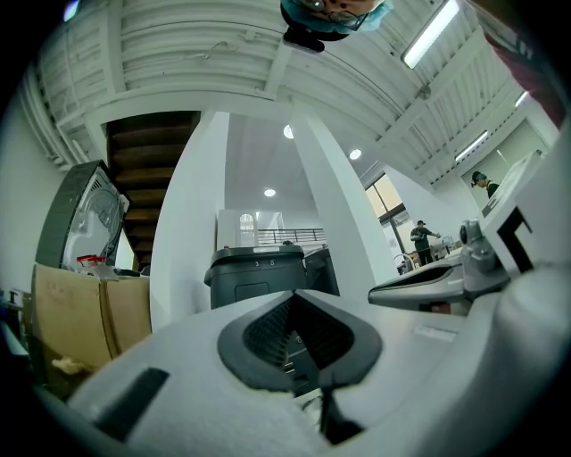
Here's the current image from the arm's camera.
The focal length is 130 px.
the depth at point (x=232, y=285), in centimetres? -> 56.6
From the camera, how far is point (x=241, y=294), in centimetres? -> 55.9
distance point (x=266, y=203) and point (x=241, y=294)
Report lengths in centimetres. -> 604.8
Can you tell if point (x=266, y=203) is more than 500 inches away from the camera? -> no
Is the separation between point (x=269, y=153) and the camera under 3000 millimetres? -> no
